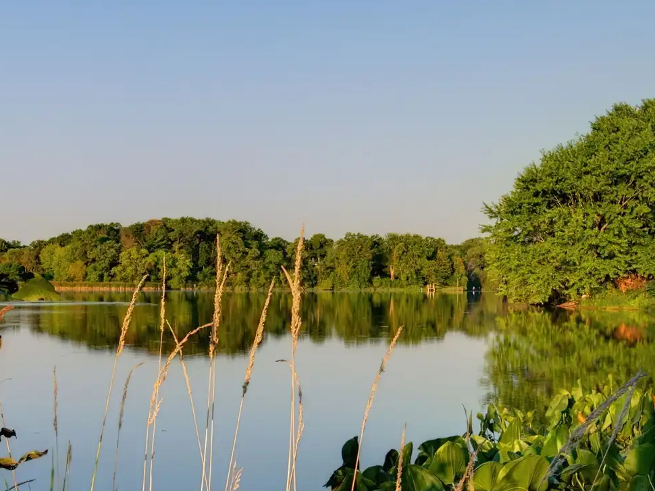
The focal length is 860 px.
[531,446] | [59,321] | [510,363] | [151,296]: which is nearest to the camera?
[531,446]

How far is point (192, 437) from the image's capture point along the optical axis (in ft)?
25.7

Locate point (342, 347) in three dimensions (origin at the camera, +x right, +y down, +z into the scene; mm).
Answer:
(291, 2127, 17909)

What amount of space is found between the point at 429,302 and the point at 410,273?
1750 cm

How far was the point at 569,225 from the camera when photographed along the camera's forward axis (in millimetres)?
32649

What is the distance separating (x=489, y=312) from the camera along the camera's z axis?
35910 millimetres

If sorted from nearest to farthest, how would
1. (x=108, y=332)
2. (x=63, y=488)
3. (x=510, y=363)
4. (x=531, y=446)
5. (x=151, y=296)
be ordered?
(x=63, y=488) → (x=531, y=446) → (x=510, y=363) → (x=108, y=332) → (x=151, y=296)

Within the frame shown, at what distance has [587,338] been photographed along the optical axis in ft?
63.2

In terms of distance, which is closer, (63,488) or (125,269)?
(63,488)

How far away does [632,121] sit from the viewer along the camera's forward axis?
34.9 meters

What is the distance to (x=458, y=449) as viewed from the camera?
8.25 feet

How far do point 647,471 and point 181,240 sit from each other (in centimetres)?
4946

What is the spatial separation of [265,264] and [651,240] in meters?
15.4

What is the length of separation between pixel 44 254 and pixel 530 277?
91.1ft

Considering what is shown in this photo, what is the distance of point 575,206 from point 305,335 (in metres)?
15.6

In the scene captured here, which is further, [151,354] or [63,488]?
[151,354]

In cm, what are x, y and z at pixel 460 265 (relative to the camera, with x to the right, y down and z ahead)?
(960, 159, 6505)

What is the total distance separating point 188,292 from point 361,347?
27910mm

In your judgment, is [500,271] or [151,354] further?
[500,271]

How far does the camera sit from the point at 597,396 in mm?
3767

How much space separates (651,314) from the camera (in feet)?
95.0

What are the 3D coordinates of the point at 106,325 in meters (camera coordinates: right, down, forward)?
(-6.32, 2.27, 23.92)

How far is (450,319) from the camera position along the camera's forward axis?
98.5 feet
